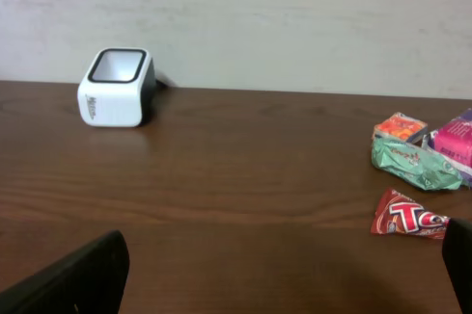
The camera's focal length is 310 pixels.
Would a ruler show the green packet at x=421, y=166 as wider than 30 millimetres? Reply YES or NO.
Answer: YES
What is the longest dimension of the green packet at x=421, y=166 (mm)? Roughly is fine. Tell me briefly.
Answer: Best guess, 108 millimetres.
